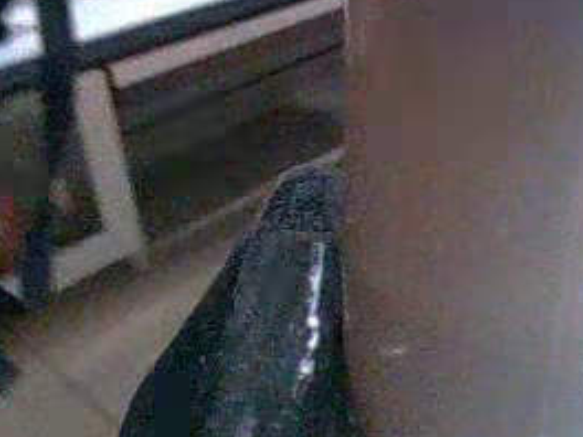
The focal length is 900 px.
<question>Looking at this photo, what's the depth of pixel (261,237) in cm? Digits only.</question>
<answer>7.3</answer>
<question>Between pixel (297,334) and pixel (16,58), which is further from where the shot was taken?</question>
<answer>pixel (16,58)</answer>
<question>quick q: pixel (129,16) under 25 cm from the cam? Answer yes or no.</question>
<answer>no</answer>
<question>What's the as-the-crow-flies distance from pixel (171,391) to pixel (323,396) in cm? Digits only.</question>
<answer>1.1</answer>
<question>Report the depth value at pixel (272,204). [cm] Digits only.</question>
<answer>7.8</answer>
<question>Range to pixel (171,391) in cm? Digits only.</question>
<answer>6.5</answer>
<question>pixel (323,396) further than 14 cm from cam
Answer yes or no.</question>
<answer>no</answer>
